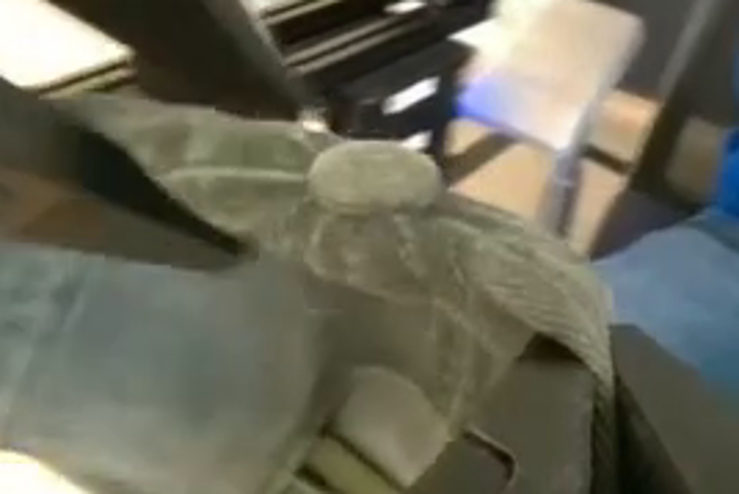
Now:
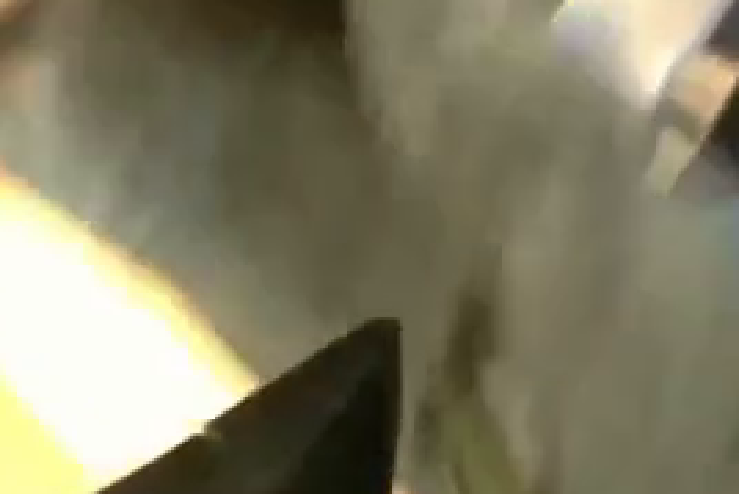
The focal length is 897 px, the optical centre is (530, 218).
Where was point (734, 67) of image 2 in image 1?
[646, 107]
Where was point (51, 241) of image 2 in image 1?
out of view
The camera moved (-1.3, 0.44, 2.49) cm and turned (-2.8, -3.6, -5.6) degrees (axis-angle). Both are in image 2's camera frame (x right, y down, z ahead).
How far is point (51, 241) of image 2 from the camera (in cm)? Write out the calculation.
Match in image 1: out of view, so can't triangulate
Depth ~ 32.1 cm
